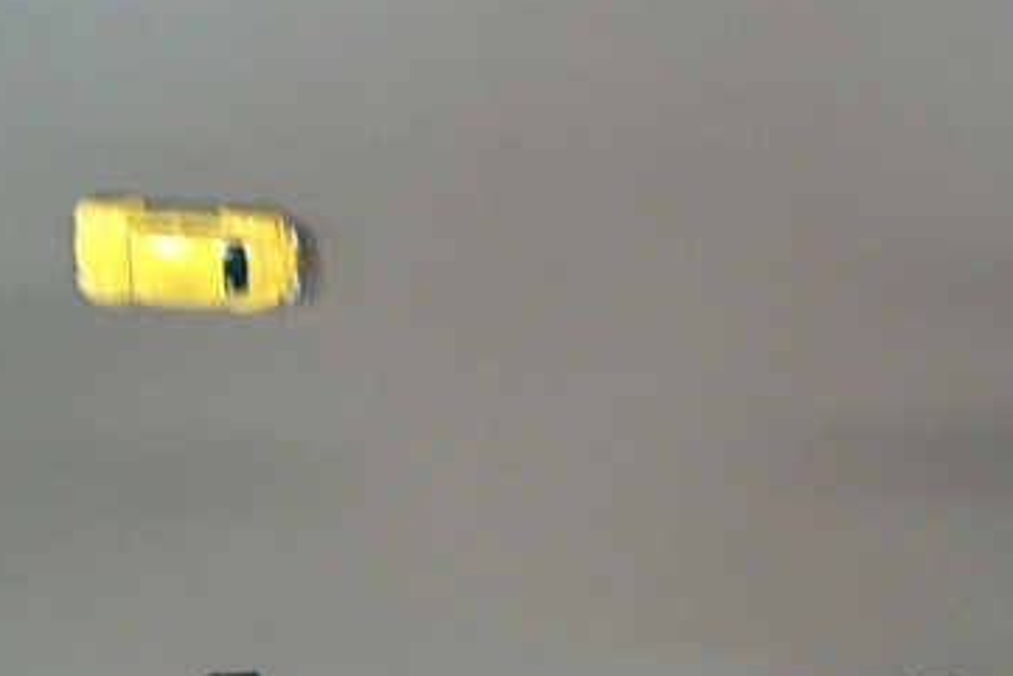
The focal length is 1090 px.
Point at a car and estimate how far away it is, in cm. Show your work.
Pixel: (186, 256)
Edges: (75, 249), (304, 261)
Size in the image = sqrt((304 - 75)^2 + (261 - 249)^2) = 229 px
Physical size: about 10.5 cm
Distance from the camera = focal length * physical size / size in the image = 1090 * 10.5 / 229 = 50.0 cm
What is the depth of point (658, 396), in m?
0.54
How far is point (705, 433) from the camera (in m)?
0.54
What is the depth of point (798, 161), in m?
0.51
